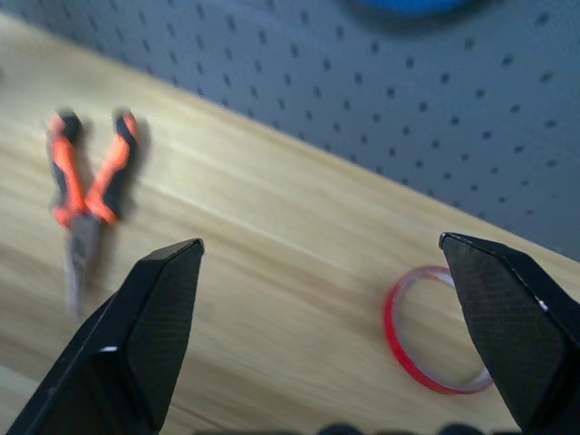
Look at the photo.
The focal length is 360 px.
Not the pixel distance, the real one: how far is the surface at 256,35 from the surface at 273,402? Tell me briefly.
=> The distance separating the surface at 256,35 and the surface at 273,402 is roughly 231 millimeters.
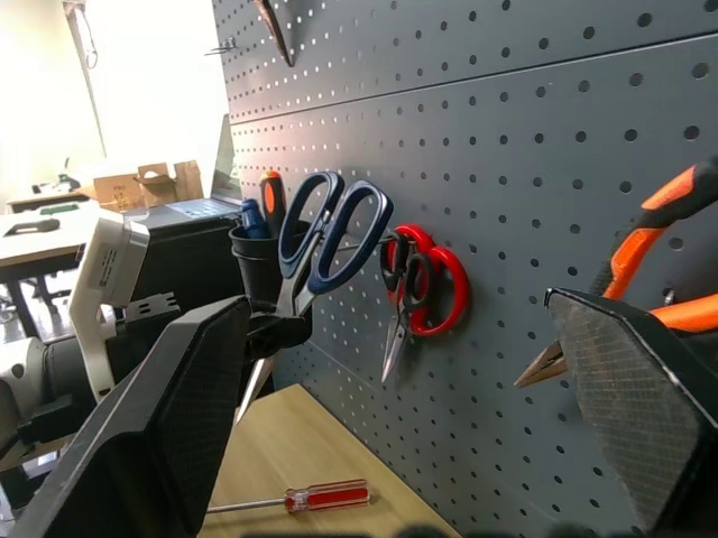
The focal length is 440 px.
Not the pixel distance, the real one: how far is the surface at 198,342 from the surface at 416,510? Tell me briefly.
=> The distance separating the surface at 198,342 and the surface at 416,510 is roughly 428 millimeters.
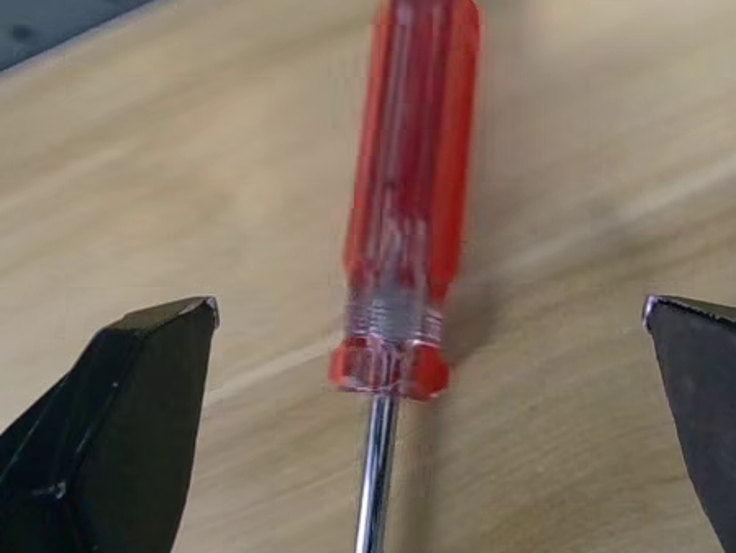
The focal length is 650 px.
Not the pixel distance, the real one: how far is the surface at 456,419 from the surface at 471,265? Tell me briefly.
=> The distance separating the surface at 456,419 and the surface at 471,265 is roughly 33 millimeters.
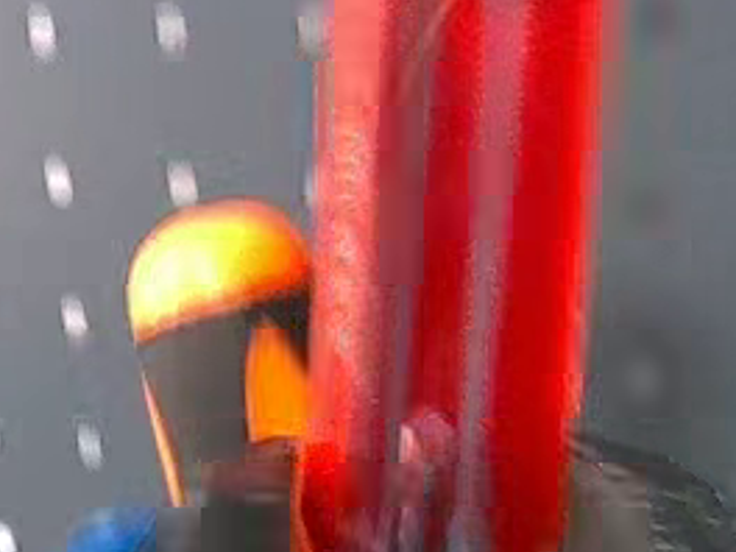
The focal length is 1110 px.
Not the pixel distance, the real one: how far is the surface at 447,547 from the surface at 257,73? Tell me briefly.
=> The distance separating the surface at 447,547 and the surface at 257,73 is roughly 108 millimeters.
